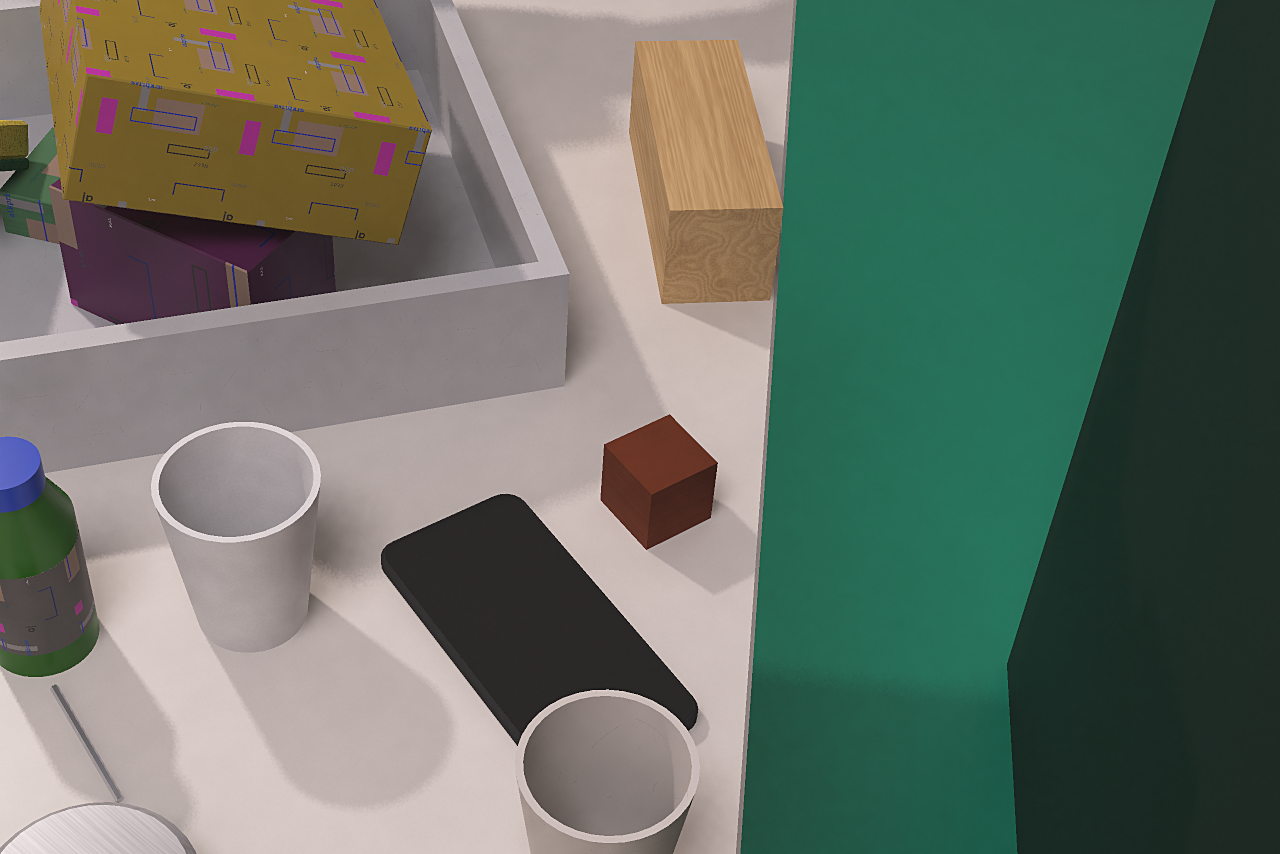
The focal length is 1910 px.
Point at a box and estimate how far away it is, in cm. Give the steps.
Position in the image: (236, 112)
Opposite edges: (53, 122), (428, 122)
Size in pixels = 428 - 53 = 375 px
Real size ≈ 17.4 cm
Depth = focal length · real size / size in pixels = 1910 · 17.4 / 375 = 88.6 cm
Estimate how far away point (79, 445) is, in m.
0.903
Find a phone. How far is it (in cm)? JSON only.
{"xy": [523, 615], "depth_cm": 85.4}
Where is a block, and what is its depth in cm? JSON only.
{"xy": [703, 172], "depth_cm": 100.4}
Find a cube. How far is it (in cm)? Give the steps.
Position in the image: (658, 481)
Opposite edges: (634, 431), (683, 530)
Size in pixels = √((683 - 634)² + (530 - 431)²) = 110 px
Real size ≈ 5.2 cm
Depth = focal length · real size / size in pixels = 1910 · 5.2 / 110 = 90.3 cm
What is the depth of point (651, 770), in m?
0.745
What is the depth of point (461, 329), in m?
0.925
